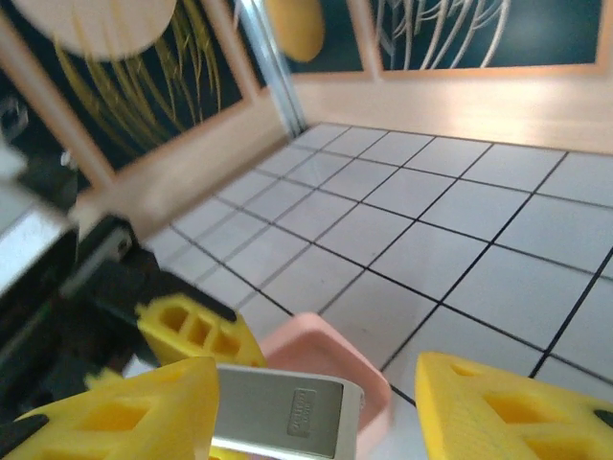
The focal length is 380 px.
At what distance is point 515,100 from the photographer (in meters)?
0.509

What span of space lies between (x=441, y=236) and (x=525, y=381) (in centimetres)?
40.0

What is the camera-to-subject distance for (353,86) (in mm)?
713

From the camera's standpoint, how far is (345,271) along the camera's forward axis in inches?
18.08

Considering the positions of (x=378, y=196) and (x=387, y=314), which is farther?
(x=378, y=196)

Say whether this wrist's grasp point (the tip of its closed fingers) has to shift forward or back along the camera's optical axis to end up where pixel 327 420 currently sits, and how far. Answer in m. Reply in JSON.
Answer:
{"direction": "forward", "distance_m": 0.031}

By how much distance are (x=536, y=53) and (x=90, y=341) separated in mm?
549

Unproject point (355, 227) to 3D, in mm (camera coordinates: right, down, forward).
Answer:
(68, -9, 518)

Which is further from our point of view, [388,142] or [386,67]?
[388,142]

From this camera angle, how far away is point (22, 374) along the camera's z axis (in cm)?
12.3

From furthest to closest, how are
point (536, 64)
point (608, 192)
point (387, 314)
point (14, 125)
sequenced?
point (14, 125), point (536, 64), point (608, 192), point (387, 314)

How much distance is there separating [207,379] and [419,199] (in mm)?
475

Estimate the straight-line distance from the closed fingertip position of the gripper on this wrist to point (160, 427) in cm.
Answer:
4.1

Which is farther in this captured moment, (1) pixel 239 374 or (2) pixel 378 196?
(2) pixel 378 196

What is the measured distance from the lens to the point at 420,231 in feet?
1.543

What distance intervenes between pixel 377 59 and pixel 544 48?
0.848 ft

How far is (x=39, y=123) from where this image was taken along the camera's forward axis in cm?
60.1

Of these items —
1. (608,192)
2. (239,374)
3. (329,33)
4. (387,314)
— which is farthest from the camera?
(329,33)

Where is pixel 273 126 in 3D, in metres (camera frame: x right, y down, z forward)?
(-0.076, -0.251, 0.878)

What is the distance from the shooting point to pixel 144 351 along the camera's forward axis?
0.157m

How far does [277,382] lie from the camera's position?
0.443 ft

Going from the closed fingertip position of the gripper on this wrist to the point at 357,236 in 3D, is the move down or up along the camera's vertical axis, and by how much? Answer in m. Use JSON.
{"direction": "up", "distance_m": 0.032}

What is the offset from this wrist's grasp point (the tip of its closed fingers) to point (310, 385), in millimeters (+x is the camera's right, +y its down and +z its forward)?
(0, 19, 39)

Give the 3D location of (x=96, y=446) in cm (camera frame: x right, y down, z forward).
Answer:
(-3.2, 3.3, 5.8)

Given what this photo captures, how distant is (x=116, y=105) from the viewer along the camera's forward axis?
0.663 m

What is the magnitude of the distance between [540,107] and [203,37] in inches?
23.47

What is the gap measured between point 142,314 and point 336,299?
304 millimetres
